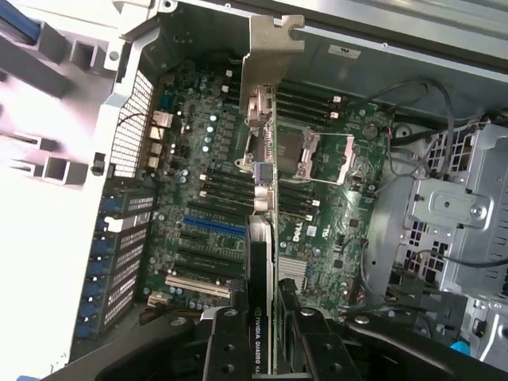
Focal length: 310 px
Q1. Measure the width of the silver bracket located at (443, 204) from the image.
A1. Roughly 48 mm

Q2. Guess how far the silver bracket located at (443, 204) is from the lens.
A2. Roughly 339 mm

